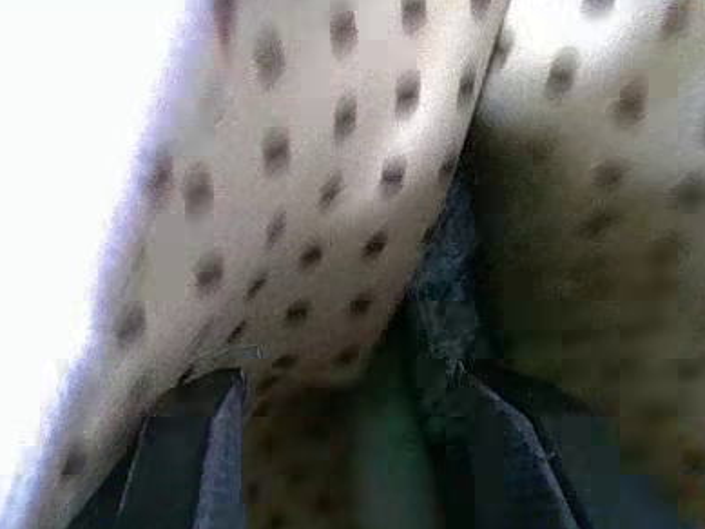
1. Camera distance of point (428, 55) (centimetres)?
About 9.1 centimetres.
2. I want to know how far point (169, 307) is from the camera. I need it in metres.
About 0.077 metres.
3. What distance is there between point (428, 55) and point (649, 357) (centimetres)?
About 4.9 centimetres.
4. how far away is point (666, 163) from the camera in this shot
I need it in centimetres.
About 8.6 centimetres.
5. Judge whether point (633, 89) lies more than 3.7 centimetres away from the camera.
Yes.
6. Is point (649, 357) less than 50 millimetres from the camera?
No.
